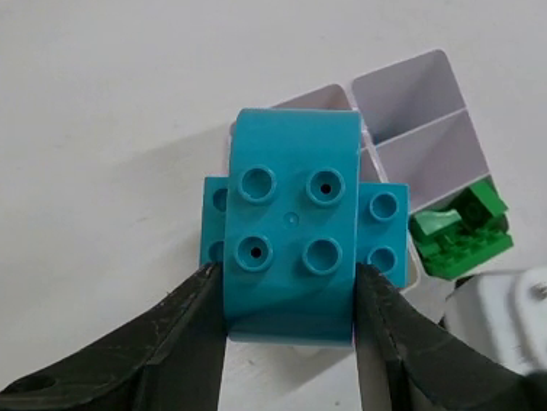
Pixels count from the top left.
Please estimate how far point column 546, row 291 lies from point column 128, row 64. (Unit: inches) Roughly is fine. 18 inches
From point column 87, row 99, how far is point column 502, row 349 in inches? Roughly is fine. 18 inches
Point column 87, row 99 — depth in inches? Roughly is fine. 21 inches
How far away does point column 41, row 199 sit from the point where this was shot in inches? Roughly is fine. 19 inches
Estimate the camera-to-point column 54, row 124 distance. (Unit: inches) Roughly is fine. 20 inches
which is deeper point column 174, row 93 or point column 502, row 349 point column 174, row 93
